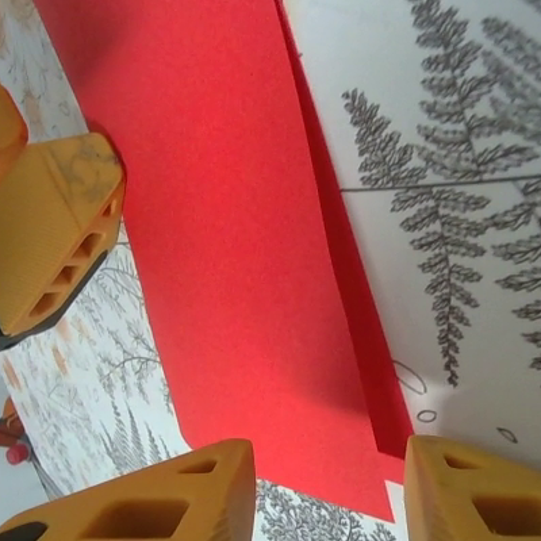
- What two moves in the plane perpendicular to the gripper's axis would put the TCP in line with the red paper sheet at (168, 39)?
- 3 centimetres left, 7 centimetres up
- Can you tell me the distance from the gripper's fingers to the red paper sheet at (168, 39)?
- 9 centimetres
